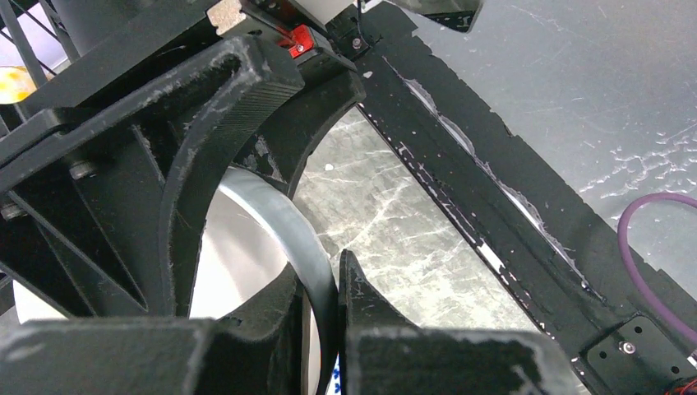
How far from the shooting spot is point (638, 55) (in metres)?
0.386

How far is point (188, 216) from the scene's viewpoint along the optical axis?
3.77 inches

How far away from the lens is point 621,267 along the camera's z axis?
0.344 meters

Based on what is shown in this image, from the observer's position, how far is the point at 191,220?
98 millimetres

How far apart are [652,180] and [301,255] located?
1.355 ft

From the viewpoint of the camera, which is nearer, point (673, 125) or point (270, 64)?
point (270, 64)

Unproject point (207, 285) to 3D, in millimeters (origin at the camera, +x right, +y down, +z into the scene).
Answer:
(-64, 39, 162)

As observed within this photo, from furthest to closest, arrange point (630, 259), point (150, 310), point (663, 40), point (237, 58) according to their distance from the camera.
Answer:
point (663, 40) > point (630, 259) > point (150, 310) > point (237, 58)

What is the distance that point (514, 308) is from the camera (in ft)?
1.176

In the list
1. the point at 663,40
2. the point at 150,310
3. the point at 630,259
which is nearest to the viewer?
the point at 150,310

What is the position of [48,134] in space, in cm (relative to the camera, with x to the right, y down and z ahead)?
(-7.2, -1.6, 8.4)

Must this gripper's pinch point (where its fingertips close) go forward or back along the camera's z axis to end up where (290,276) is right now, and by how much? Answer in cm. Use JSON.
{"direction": "back", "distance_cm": 5.1}

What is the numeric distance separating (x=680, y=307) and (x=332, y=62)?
15.81 inches

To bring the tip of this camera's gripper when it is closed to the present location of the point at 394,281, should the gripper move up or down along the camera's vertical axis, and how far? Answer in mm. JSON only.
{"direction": "down", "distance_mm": 72}

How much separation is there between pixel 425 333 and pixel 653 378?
420 mm

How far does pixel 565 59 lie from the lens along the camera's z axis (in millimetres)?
400

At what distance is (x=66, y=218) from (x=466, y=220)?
1.178ft

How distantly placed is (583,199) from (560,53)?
0.171 metres

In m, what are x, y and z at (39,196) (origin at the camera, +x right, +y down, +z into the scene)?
(-0.082, -0.001, 0.094)

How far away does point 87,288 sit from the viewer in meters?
0.113

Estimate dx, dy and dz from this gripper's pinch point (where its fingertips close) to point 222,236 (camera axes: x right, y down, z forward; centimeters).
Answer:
(-4.9, -0.1, 0.6)

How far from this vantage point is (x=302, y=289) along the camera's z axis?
9.3 centimetres

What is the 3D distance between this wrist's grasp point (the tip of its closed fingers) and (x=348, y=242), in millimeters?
259

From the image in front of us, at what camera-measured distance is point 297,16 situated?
111mm

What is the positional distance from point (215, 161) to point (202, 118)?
0.017m

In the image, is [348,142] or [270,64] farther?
[348,142]
